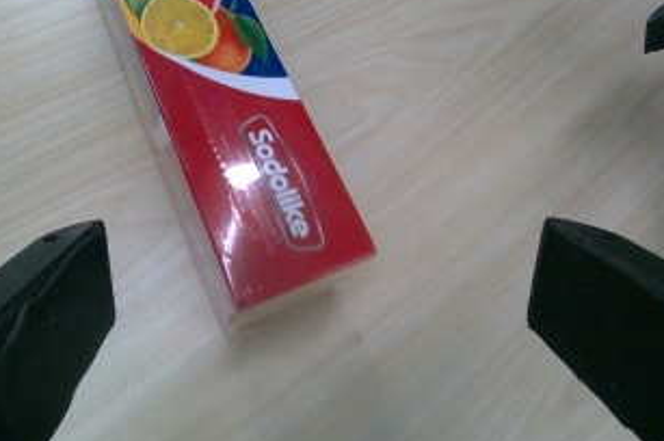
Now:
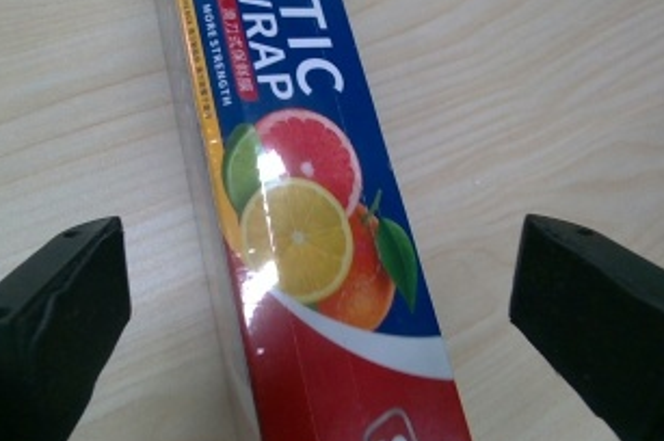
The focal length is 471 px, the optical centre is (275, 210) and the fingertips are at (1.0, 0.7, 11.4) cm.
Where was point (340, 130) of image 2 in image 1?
out of view
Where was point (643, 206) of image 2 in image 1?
[472, 44]
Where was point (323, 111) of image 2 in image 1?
out of view
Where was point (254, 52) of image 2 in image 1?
out of view
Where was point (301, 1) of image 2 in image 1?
out of view
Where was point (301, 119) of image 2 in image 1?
out of view
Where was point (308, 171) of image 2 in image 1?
out of view
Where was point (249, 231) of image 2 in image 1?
[146, 24]
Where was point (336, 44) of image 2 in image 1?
out of view
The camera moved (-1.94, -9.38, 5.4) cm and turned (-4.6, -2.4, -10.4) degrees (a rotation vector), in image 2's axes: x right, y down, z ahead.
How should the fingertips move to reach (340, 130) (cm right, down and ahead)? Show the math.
Match in image 1: out of view, so can't triangulate
Depth by eye ≈ 12.5 cm
Right of the camera = (x - centre x) · depth / focal length = (340 - 275) · 12.5 / 471 = 1.7 cm
Down from the camera = (y - centre y) · depth / focal length = (130 - 210) · 12.5 / 471 = -2.1 cm
From the fingertips = (right, down, depth) - fingertips = (1.7, -2.1, 12.5) - (1.0, 0.7, 11.4) = (0.7, -2.8, 1.1) cm
Between the fingers? no
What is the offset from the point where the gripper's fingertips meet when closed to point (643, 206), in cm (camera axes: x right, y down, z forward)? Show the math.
Match in image 1: (472, 44)
Lens distortion: small
With the camera's turn undone = (472, 44) rotated by (4.6, 2.4, 10.4) degrees = (534, 39)
Parallax in y = 39 - 206 = -167 px
Pixels from centre = 39 - 210 = -171 px
Depth = (focal length · move down - pixels from centre · move ahead) / parallax = (471 · (-9.38) - (-171) · 5.4) / (-167) = (-4417.98 - (-923.4)) / (-167) = -3494.58 / (-167) = 20.9 cm
Right of the camera ≈ 16.5 cm
Down from the camera ≈ -0.2 cm
From the fingertips = (right, down, depth) - fingertips = (16.5, -0.2, 20.9) - (1.0, 0.7, 11.4) = (15.5, -0.9, 9.5) cm
Between the fingers? no
